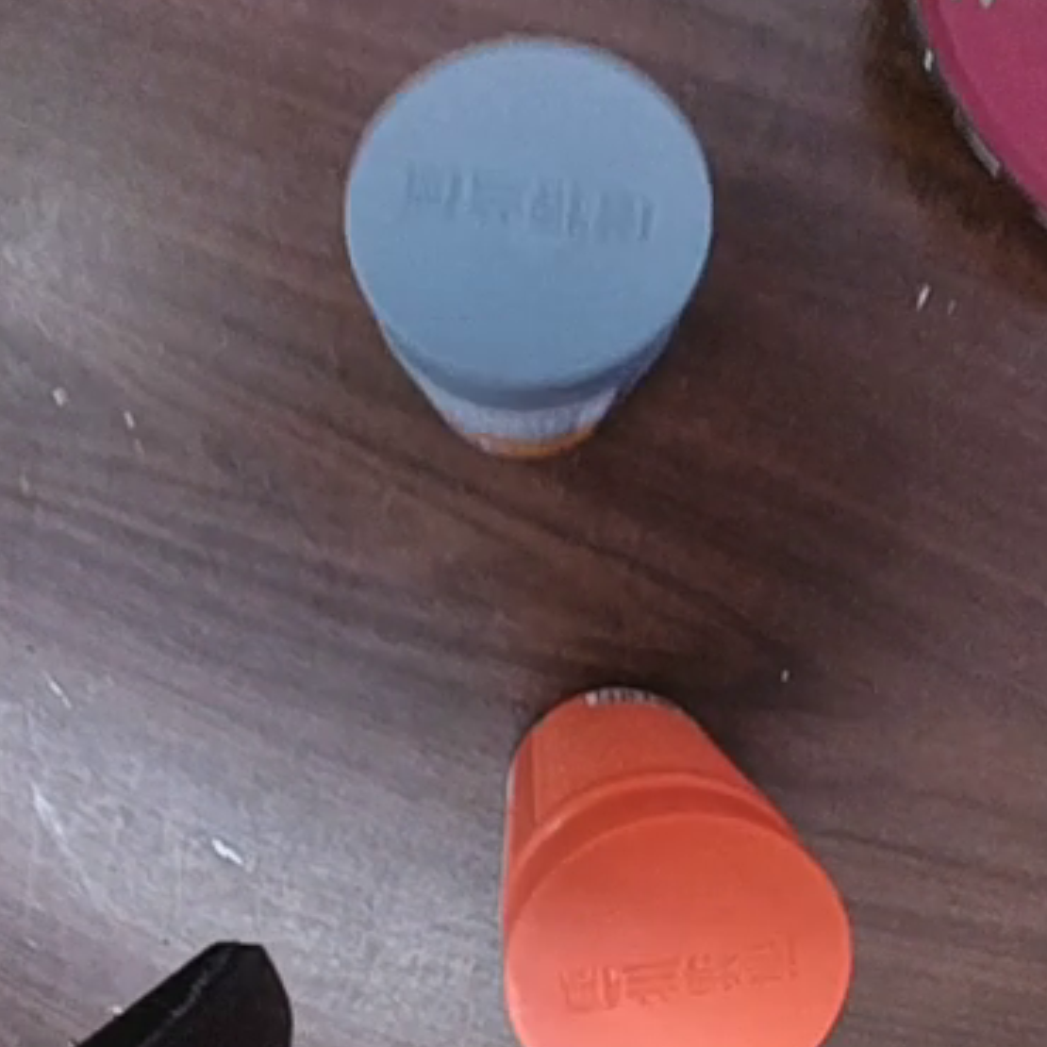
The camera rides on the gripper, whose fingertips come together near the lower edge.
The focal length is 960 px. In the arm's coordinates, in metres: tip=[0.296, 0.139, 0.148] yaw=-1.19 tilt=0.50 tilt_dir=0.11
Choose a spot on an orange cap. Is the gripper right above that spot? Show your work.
Orange cap: pixel (680, 938)
Where the gripper would land: (639, 903)
Error right in the image ≈ 0.006 m
Error up in the image ≈ -0.007 m
Image right, in the arm's axes = (cos(yaw), sin(yaw)) = (cos(-1.19), sin(-1.19)) = (0.372, -0.928)
Image up, in the arm's axes = (-sin(yaw), cos(yaw)) = (0.928, 0.372)
Move = error right × image right + error up × image up = 0.006 × (0.372, -0.928) + (-0.007) × (0.928, 0.372) = (-0.004, -0.008) m
Target = tip + move = (0.296, 0.139) + (-0.004, -0.008) = (0.292, 0.131) m
Distance to move = √((-0.004)² + (-0.008)²) = 0.009 m
Lined up (within 0.02 m)? 0.009 < 0.02, so yes
